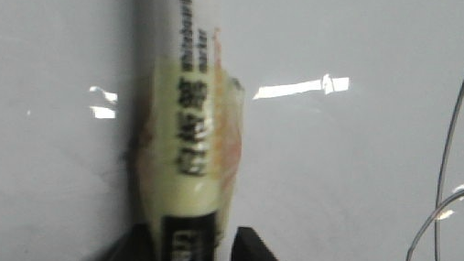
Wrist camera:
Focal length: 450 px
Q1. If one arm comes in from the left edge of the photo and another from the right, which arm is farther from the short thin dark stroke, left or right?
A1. left

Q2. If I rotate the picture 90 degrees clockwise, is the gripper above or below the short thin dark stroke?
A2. above

